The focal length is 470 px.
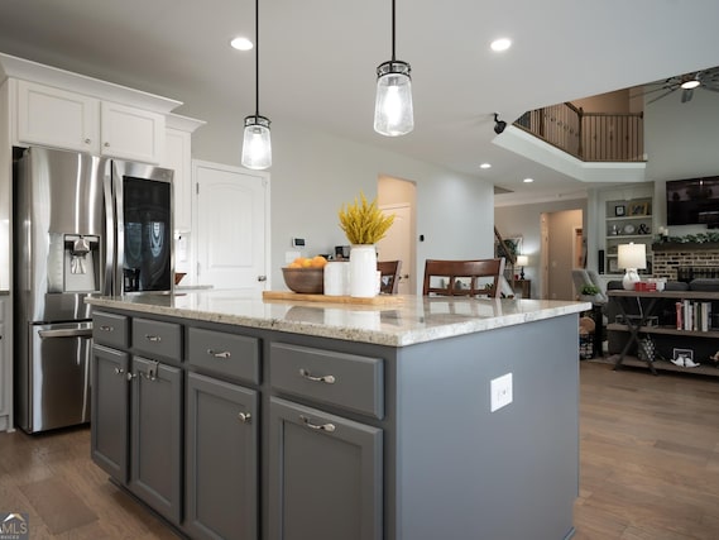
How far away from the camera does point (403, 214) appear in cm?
699

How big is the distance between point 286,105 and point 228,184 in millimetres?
962

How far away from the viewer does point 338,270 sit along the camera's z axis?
204 cm

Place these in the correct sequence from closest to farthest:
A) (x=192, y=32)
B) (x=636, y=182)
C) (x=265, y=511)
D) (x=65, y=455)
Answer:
(x=265, y=511) < (x=65, y=455) < (x=192, y=32) < (x=636, y=182)

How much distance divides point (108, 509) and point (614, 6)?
3920mm

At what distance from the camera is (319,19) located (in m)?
3.06

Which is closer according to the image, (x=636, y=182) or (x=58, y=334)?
(x=58, y=334)

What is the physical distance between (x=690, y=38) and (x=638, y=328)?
2757 millimetres

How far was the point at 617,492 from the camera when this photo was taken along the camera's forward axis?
2.24 meters

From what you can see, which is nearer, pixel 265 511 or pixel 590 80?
pixel 265 511

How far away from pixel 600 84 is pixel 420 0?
2.24m

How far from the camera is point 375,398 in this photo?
1070mm

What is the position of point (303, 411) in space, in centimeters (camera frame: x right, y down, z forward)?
(-15, 37, 124)

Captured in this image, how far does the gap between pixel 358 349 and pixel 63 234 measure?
8.91ft

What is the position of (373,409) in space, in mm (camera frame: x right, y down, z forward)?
(31, 316, 1073)

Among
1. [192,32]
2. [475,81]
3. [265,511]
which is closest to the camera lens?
[265,511]

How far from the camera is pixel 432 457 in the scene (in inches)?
45.6

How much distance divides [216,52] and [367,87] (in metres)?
1.33

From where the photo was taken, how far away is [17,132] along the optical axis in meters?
2.91

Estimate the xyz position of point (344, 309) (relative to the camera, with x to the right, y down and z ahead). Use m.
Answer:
(-0.05, 0.14, 1.69)

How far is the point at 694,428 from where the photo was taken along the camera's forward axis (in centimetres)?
315

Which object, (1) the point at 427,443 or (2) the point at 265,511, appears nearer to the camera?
(1) the point at 427,443

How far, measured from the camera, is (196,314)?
156cm
